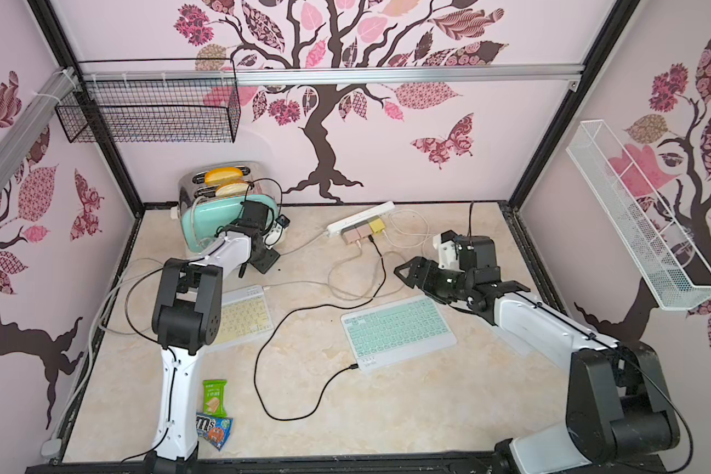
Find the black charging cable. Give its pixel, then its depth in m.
(376, 247), 1.130 m
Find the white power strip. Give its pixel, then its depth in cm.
(334, 230), 113.0 cm
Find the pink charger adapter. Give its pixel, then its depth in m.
(352, 236), 1.131 m
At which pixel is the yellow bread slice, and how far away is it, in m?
(220, 175), 1.025 m
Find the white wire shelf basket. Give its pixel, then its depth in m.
(678, 275), 0.675 m
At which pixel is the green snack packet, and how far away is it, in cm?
(215, 393), 86.0 cm
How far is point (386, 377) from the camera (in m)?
0.895
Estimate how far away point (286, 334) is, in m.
0.959
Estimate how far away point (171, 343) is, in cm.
63.6
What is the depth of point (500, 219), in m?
1.202
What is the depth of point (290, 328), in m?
0.974
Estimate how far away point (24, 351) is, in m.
0.794
